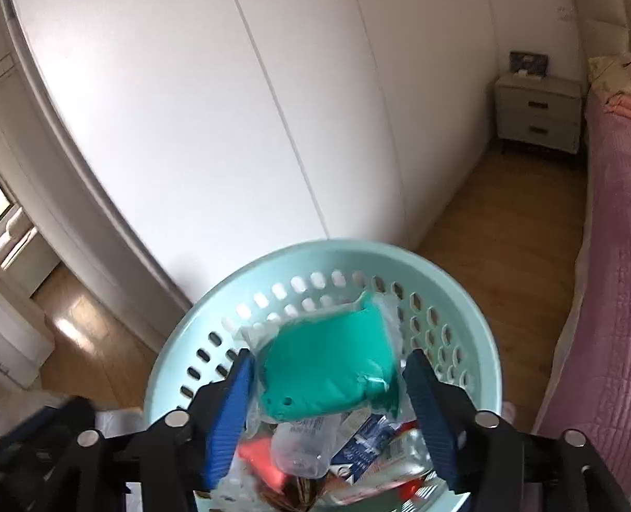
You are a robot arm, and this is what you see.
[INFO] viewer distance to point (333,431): 25.9 centimetres
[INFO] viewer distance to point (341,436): 26.6 centimetres
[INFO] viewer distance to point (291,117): 60.8 centimetres
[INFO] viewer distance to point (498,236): 113.3 centimetres
